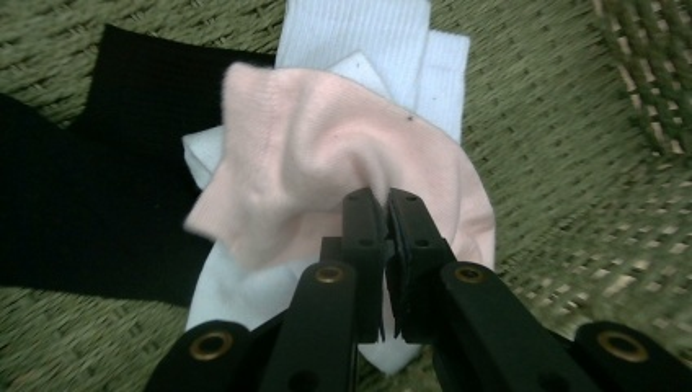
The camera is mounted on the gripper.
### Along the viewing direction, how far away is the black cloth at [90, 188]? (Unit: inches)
5.5 in.

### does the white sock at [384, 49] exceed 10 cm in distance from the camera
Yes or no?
Yes.

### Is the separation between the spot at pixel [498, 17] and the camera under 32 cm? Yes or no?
Yes.

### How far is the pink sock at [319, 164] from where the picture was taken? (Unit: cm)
11.8 cm.

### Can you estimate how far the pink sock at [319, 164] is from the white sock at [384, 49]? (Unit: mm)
86 mm.

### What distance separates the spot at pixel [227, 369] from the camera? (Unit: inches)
2.0 in.

